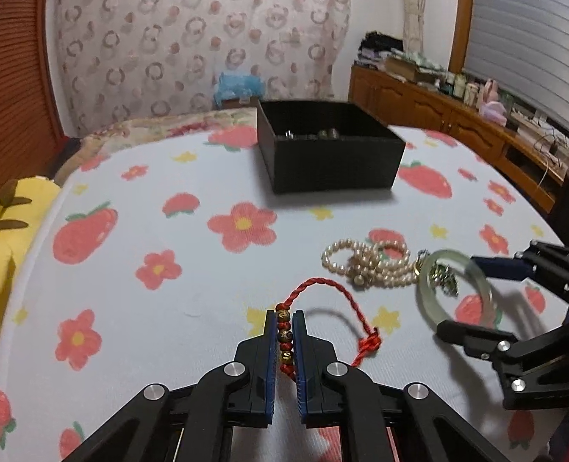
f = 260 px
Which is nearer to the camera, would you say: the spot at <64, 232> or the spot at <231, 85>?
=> The spot at <64, 232> is nearer the lens.
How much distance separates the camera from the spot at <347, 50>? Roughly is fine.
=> 6 ft, roughly.
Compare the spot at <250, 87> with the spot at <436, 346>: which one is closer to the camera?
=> The spot at <436, 346> is the nearer one.
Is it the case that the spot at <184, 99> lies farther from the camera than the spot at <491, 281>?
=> yep
